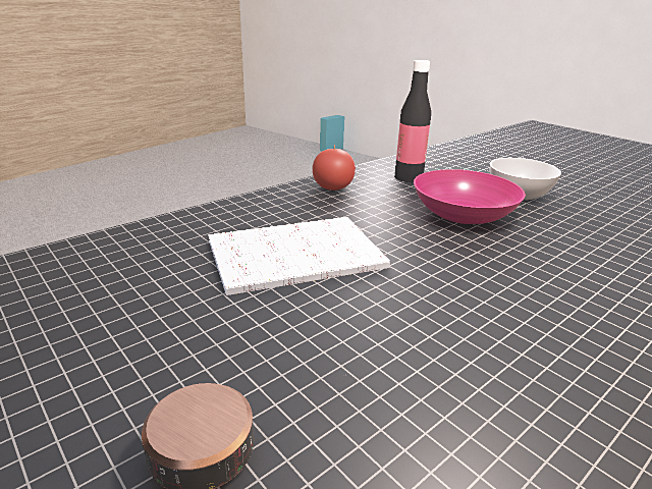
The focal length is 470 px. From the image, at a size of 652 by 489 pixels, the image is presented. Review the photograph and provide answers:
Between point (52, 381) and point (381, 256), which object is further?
point (381, 256)

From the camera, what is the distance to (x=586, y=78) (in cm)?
250.8

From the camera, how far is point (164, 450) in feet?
1.135

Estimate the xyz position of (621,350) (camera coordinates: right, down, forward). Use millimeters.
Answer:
(322, 116, 515)

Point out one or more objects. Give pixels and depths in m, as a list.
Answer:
- bowl (468, 194): 0.881 m
- can (198, 437): 0.357 m
- bottle (414, 126): 0.920 m
- book (292, 255): 0.664 m

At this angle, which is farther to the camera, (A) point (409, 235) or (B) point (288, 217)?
(B) point (288, 217)

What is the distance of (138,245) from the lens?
2.296 ft

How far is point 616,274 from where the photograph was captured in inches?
26.06

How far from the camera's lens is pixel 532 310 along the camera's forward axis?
1.900 feet

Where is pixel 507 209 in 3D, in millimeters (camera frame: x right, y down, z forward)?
(286, -55, 745)

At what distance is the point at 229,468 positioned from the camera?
1.164 feet

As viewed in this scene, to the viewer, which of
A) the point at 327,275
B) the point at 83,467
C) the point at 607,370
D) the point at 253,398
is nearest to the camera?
the point at 83,467

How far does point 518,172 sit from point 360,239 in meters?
0.443

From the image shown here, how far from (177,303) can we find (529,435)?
40.2cm

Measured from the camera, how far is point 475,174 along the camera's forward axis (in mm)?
883

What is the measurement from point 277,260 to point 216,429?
310mm

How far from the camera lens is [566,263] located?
68.7 centimetres

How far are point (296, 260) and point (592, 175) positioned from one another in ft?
2.496
